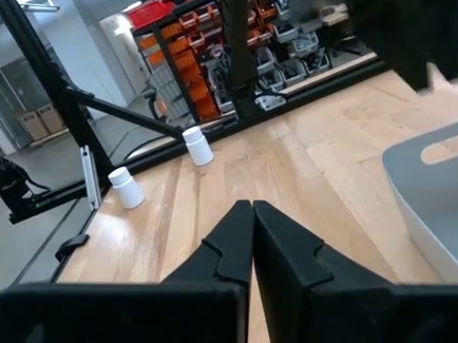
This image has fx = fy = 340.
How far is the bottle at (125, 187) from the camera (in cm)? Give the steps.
Actual size ≈ 7.9 cm
Endpoints: (116, 169), (136, 206)
Apparent size = √((136 − 116)² + (206 − 169)²) = 42 px
Distance from the camera = focal length × actual size ÷ apparent size = 340 × 7.9 ÷ 42 = 64.0 cm
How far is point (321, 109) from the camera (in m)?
0.689
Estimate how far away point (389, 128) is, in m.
0.505
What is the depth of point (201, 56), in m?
2.541
